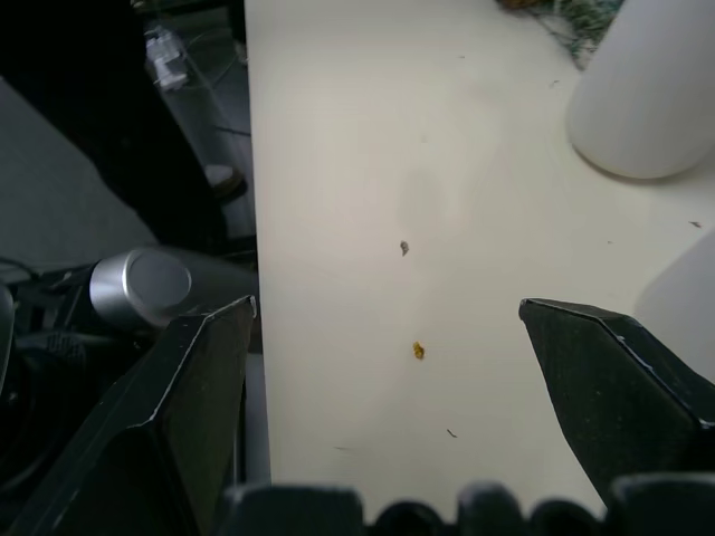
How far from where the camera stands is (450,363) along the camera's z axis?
0.22m

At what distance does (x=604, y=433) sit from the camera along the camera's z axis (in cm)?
7.4

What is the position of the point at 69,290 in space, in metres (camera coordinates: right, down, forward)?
(-0.249, 0.021, 0.385)

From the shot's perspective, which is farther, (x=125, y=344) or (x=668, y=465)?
(x=125, y=344)

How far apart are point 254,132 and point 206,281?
0.17m

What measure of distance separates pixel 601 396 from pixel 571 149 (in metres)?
0.24

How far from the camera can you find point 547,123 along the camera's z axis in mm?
286

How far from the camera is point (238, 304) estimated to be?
0.322 feet

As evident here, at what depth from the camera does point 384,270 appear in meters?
0.25

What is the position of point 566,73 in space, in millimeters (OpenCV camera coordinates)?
(149, -135, 303)

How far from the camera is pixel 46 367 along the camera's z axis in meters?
0.29

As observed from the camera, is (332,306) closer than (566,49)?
Yes

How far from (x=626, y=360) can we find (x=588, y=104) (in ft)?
0.75

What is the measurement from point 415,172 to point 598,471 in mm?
222

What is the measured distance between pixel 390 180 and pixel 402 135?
0.04 meters

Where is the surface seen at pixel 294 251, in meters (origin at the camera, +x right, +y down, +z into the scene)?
(-0.034, -0.009, 0.258)

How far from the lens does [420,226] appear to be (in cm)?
25.9

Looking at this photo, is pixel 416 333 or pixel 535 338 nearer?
pixel 535 338

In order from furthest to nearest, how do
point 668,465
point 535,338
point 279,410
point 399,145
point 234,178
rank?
1. point 234,178
2. point 399,145
3. point 279,410
4. point 535,338
5. point 668,465

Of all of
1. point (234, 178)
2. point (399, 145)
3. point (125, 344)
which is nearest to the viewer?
point (399, 145)

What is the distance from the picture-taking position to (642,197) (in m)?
0.26

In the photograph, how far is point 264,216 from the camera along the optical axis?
0.27 meters

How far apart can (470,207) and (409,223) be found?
38 mm
